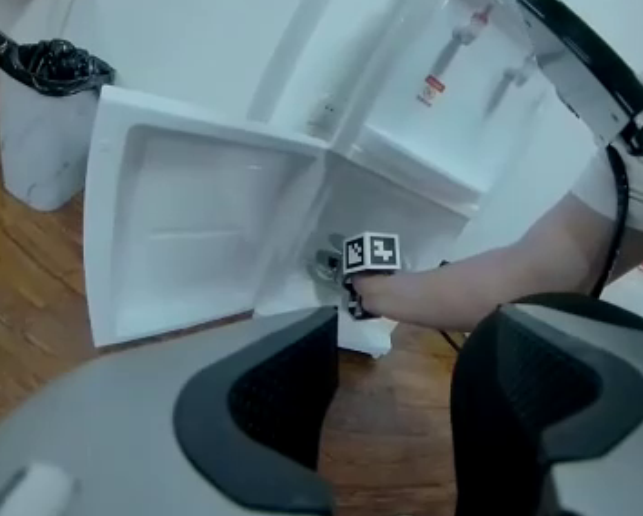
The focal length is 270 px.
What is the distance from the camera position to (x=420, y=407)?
1.842 ft

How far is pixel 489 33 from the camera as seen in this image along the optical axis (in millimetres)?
251

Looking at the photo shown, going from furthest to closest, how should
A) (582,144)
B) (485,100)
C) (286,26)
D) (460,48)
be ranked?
(582,144)
(286,26)
(485,100)
(460,48)

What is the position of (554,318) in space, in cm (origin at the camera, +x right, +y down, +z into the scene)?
(6.4, 2.2, 6.2)

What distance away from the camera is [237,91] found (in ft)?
1.68

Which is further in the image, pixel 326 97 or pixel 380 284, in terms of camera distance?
pixel 326 97

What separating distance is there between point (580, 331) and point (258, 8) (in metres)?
0.65

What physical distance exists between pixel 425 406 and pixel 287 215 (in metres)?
0.49

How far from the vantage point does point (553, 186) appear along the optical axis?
75.4cm

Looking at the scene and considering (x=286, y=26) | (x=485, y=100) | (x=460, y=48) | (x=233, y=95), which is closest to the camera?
(x=460, y=48)

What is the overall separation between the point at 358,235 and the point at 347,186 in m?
0.09

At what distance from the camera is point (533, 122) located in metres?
0.32

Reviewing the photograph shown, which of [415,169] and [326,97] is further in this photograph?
[326,97]

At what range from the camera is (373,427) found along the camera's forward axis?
1.653 feet

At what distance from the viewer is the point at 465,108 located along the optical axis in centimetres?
33.4

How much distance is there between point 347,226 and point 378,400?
363 mm

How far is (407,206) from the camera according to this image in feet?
1.64

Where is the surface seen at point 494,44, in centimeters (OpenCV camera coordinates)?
(23.6, -30.7, 26.0)

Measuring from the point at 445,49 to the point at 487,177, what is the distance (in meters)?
0.22

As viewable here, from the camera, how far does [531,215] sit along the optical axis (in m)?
0.83

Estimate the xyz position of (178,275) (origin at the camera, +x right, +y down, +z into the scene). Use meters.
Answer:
(-0.212, 0.032, 0.428)

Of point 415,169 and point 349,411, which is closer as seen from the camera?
point 415,169

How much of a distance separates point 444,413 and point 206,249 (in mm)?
566
